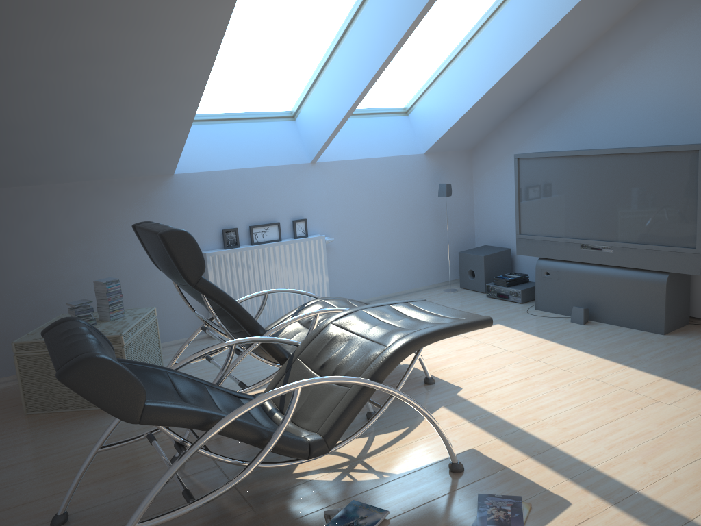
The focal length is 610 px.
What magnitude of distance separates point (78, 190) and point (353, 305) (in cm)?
245

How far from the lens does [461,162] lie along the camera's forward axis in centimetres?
688

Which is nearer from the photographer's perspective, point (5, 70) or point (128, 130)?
point (5, 70)

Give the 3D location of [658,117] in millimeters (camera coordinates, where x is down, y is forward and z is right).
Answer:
(-1192, 4976, 2528)

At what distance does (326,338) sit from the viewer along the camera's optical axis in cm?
319

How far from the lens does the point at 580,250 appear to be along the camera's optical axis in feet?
17.2

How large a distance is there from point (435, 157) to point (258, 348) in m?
3.79

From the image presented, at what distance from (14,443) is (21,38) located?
2347 mm

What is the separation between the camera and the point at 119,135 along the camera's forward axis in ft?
14.6

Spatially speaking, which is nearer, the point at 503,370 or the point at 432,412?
the point at 432,412

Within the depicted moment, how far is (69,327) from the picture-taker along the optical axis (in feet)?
8.21

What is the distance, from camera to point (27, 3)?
3.06m

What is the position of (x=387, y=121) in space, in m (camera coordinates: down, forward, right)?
(-1.53, 6.57, 0.40)

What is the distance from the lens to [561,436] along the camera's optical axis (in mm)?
3244

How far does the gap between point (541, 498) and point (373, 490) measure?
0.76m

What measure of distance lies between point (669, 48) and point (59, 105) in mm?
4546

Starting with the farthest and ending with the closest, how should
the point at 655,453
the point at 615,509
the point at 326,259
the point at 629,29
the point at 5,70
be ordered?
the point at 326,259 > the point at 629,29 > the point at 5,70 > the point at 655,453 > the point at 615,509

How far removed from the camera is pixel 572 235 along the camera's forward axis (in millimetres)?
5303

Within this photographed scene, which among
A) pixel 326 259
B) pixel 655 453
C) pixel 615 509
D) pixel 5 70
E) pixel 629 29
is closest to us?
pixel 615 509

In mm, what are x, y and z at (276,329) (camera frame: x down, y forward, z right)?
(377, 3468, -424)

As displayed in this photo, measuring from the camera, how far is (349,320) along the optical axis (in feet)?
10.7

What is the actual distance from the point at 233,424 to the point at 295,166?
377 cm

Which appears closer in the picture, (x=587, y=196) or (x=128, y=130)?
(x=128, y=130)
